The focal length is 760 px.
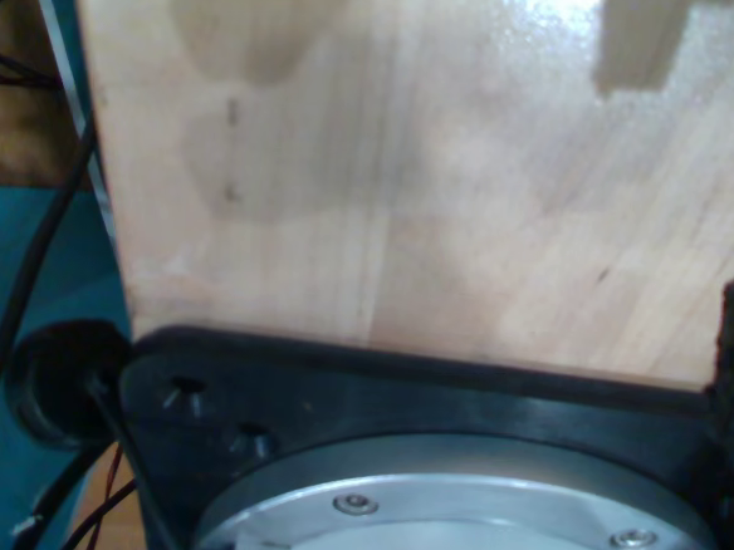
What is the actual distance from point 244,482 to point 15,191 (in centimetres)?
113.0

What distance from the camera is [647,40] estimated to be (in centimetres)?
9.0

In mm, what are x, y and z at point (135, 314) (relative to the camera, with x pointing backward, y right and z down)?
(-128, -39, 7)

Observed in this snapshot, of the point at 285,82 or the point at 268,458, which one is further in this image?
the point at 268,458

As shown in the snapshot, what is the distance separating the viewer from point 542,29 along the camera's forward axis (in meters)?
0.090

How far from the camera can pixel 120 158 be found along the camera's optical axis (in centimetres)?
10.6

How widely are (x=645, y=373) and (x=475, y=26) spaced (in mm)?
69

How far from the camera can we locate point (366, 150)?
0.102 meters

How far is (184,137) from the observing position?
0.103 metres

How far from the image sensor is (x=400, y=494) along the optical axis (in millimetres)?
141

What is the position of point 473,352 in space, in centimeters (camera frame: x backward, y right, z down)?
(-12.9, 1.8, 1.3)

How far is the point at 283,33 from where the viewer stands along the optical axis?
92 millimetres

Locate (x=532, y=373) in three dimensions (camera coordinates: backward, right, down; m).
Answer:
(-0.130, 0.028, 0.017)

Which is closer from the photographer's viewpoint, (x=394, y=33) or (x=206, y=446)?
(x=394, y=33)

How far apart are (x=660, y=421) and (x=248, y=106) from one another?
85mm

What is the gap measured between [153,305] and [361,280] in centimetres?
3.5

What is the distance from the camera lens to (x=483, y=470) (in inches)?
5.34

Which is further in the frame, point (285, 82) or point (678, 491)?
point (678, 491)

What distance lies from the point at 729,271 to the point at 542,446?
0.151 ft

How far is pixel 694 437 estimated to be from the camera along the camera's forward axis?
0.132m
